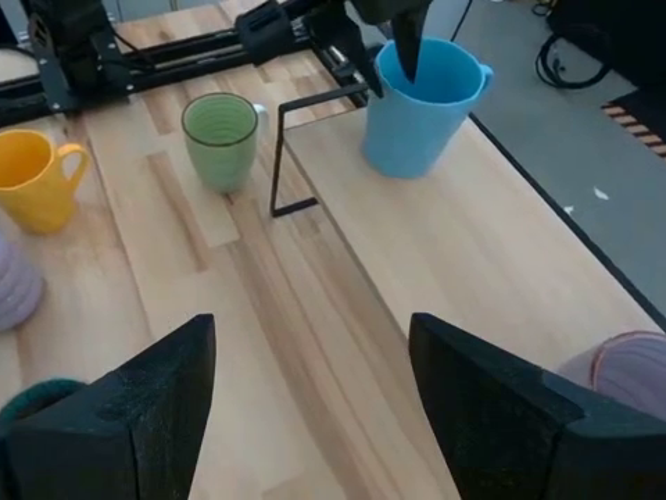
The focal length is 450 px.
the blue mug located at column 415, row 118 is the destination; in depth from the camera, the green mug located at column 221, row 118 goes closer
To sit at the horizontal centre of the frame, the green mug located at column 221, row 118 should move right.
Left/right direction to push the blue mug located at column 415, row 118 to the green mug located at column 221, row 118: left.
